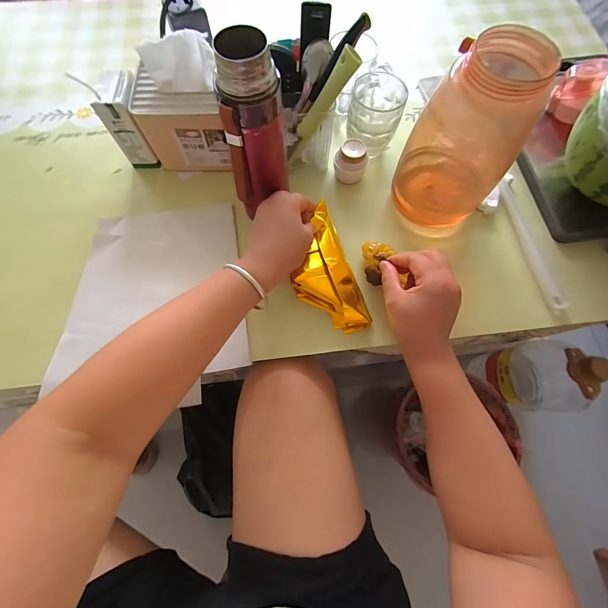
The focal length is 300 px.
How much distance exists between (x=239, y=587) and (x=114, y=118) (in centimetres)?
61.2

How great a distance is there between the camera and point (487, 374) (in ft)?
2.429

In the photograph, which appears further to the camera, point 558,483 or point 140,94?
point 558,483

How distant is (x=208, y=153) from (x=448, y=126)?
0.320 meters

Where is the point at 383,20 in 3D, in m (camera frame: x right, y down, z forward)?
(0.165, -0.591, 0.622)

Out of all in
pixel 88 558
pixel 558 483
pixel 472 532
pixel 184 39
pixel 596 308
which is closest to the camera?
pixel 88 558

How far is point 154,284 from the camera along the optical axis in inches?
15.74

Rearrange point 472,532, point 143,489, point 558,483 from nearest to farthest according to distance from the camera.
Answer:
1. point 472,532
2. point 143,489
3. point 558,483

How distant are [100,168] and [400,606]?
74.2cm

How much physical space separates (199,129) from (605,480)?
4.214 feet

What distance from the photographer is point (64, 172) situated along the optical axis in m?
0.477

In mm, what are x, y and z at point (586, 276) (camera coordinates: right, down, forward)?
(420, -41, 444)

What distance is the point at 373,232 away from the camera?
1.476 ft

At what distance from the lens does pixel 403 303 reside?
319mm

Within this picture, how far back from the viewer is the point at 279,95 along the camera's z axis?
289 mm

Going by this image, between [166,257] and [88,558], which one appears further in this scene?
[166,257]

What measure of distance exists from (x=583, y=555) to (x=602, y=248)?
0.821m

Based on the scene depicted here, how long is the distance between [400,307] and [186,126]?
0.362 meters

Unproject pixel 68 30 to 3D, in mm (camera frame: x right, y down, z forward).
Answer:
(-454, -528, 575)

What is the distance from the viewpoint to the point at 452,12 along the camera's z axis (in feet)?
2.021

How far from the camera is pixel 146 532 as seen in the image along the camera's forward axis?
2.285 feet

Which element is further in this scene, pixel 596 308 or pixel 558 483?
pixel 558 483

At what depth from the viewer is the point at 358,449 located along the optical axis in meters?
1.101
